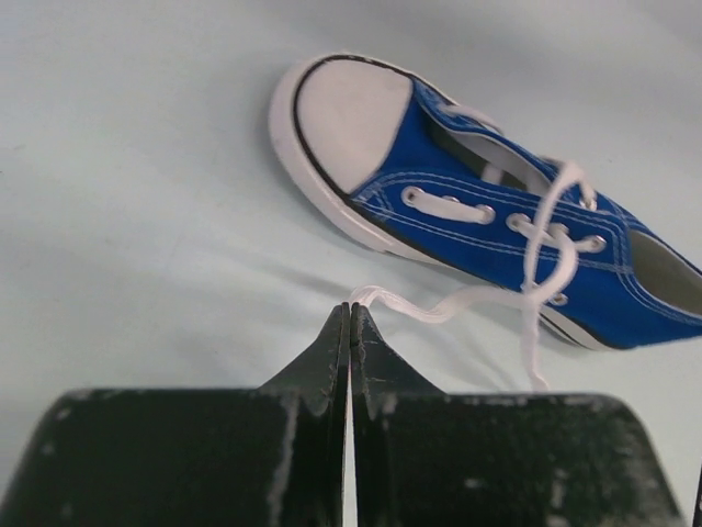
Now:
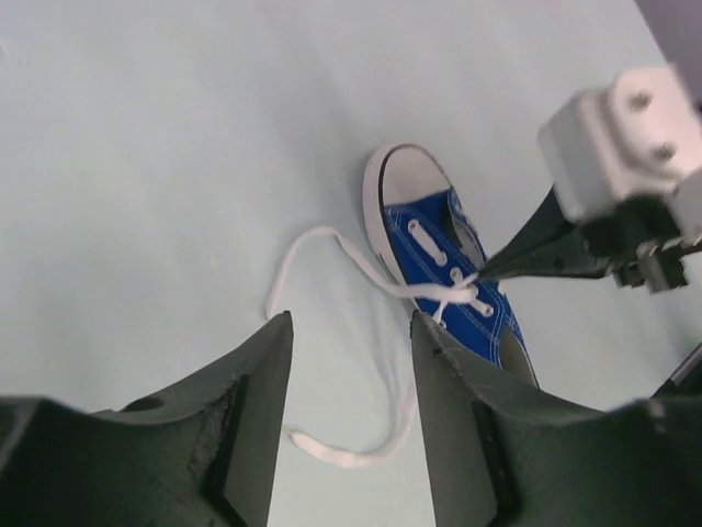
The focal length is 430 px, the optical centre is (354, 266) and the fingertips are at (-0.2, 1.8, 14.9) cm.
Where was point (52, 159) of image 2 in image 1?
out of view
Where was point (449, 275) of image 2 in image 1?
[507, 227]
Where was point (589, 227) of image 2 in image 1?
out of view
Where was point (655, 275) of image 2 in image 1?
out of view
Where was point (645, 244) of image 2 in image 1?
out of view
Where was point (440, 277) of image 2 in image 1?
[499, 239]
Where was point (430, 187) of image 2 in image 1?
[390, 113]
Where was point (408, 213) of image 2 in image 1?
[393, 183]
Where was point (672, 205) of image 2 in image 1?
out of view
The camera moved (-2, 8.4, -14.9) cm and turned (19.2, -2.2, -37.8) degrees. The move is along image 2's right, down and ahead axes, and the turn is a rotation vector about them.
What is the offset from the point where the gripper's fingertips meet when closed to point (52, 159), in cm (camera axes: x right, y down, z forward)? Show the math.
Same point in image 1: out of view, so can't triangulate
Depth ≈ 29.1 cm
Right of the camera ≈ -20.8 cm
Down from the camera ≈ -7.3 cm
Offset = (right, down, depth) - fingertips = (-20.8, -7.3, 29.1) - (-0.2, 1.8, 14.9) = (-20.6, -9.1, 14.2) cm
Is that point where the fingertips would close? no
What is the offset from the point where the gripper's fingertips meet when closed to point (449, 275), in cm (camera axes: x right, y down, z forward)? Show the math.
Same point in image 1: (507, 227)
Lens distortion: small
With the camera's turn undone = (507, 227) rotated by (-19.2, 2.2, 37.8) degrees = (478, 481)
Disparity in y = 481 - 275 = 206 px
Pixels from centre = 481 - 266 = 215 px
Depth = (focal length × move down - pixels from centre × move ahead) / disparity = (430 × 8.4 - 215 × (-14.9)) / 206 = (3612 - (-3203.5)) / 206 = 6815.5 / 206 = 33.1 cm
Right of the camera = (x - centre x) × depth / focal length = (449 - 354) × 33.1 / 430 = 7.3 cm
Down from the camera = (y - centre y) × depth / focal length = (275 - 266) × 33.1 / 430 = 0.7 cm
Offset = (right, down, depth) - fingertips = (7.3, 0.7, 33.1) - (-0.2, 1.8, 14.9) = (7.5, -1.1, 18.2) cm
Is that point where the fingertips would close? no
